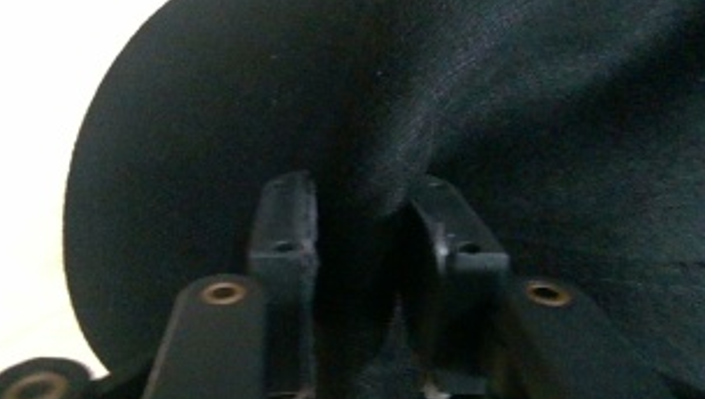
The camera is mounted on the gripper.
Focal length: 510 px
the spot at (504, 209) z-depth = 6.4 inches
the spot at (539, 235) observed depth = 6.4 inches
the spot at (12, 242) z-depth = 9.5 inches
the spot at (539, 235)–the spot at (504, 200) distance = 0.6 inches
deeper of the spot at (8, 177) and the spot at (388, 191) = the spot at (8, 177)
